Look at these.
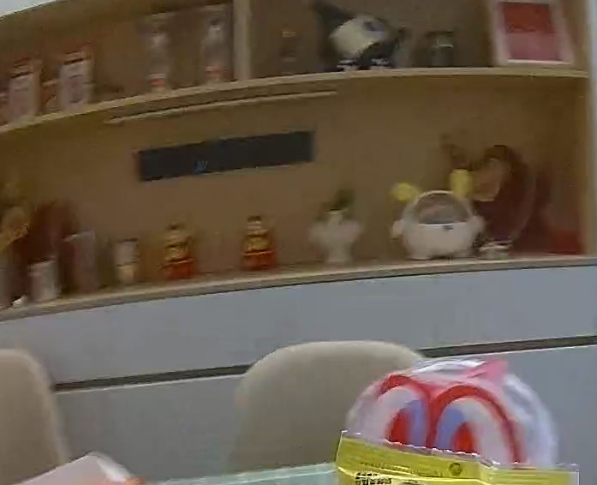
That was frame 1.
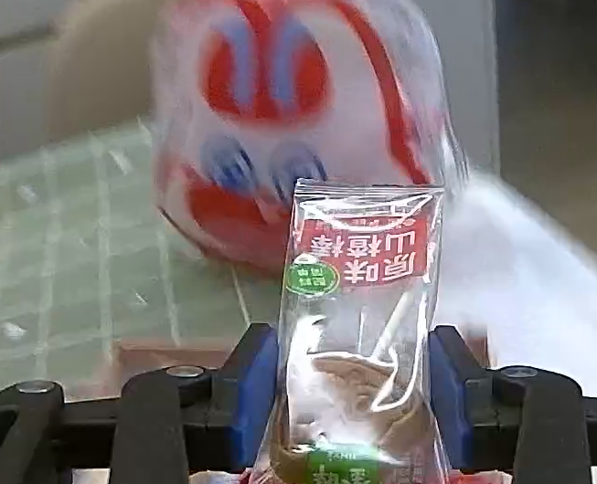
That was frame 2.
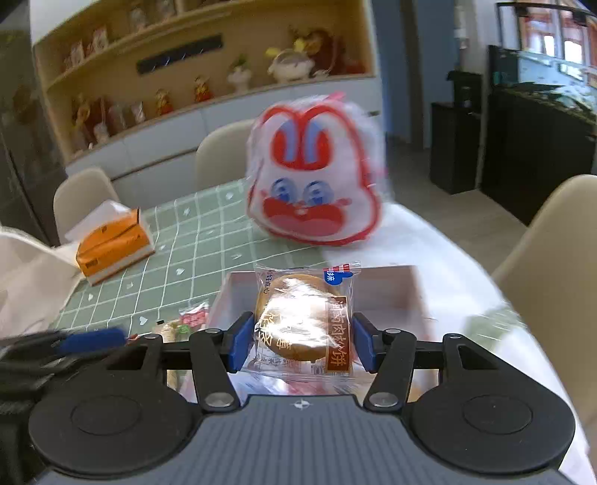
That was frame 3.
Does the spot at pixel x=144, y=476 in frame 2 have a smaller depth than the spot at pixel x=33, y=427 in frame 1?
yes

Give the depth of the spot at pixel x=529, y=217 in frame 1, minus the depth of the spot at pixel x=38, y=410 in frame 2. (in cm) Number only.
157

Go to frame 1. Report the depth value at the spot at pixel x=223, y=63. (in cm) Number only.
165

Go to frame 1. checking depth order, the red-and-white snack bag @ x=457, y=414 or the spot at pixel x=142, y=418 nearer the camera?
red-and-white snack bag @ x=457, y=414

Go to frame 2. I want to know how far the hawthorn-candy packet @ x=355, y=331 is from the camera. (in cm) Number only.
15

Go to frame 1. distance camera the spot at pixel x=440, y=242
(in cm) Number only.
154

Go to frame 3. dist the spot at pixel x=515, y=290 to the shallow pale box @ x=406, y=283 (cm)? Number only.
45

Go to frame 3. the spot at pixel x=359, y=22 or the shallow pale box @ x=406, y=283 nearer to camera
shallow pale box @ x=406, y=283

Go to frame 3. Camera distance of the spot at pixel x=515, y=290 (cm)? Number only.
50

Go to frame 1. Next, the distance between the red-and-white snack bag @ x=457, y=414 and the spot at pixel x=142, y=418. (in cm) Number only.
117

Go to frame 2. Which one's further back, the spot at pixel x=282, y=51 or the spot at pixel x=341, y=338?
spot at pixel x=282, y=51

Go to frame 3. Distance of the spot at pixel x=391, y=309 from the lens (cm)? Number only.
29

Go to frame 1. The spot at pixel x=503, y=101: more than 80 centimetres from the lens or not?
yes

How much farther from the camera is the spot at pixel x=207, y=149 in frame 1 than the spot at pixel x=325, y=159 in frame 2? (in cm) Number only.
135

